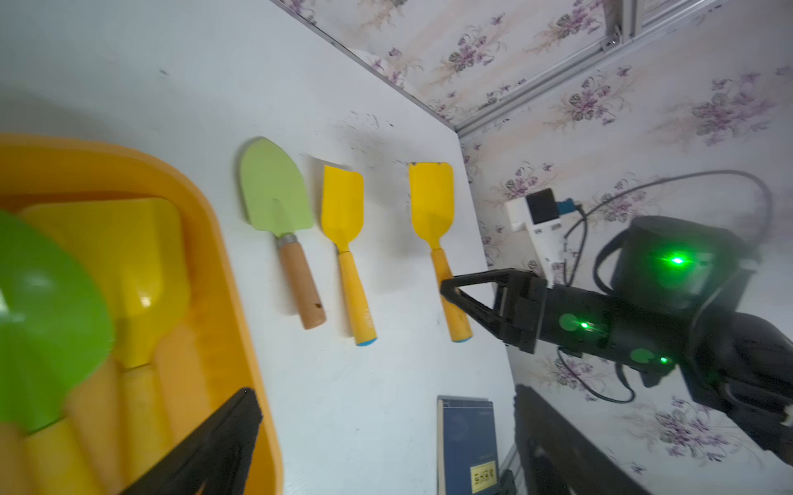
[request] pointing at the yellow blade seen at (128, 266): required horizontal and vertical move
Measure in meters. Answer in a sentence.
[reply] Move the gripper 0.161 m to the left and 0.000 m up.
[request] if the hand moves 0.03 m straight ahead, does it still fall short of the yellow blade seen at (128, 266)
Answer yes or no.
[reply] yes
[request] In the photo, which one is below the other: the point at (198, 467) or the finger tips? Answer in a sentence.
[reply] The point at (198, 467) appears below the finger tips in the photo.
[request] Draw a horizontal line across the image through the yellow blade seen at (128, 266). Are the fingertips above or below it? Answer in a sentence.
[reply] In the image, the fingertips are below the yellow blade seen at (128, 266).
